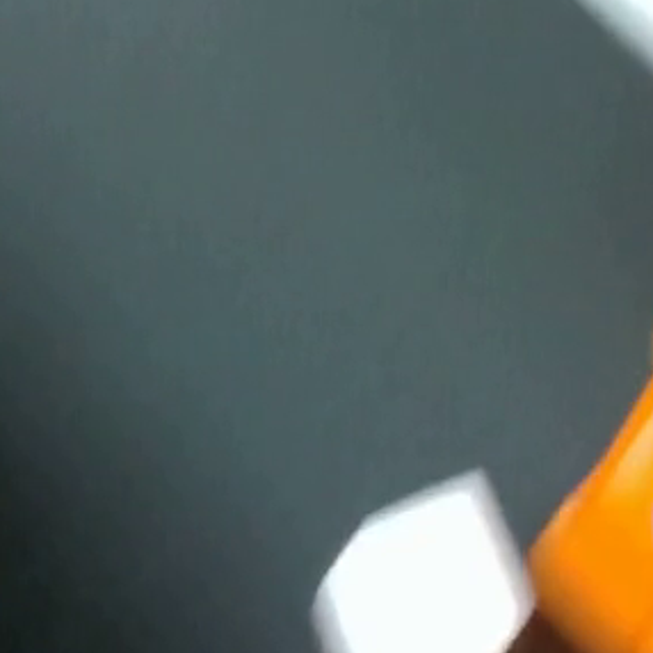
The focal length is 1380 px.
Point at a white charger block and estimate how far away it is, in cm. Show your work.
Location: (425, 597)
Opposite edges: (323, 650), (521, 560)
Span in pixels = √((521 − 323)² + (650 − 560)²) = 217 px
True span ≈ 5.8 cm
Depth = focal length × true span ÷ span in pixels = 1380 × 5.8 ÷ 217 = 36.9 cm
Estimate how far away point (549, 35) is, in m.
0.476
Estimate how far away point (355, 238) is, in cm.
42.3
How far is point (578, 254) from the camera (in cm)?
43.2
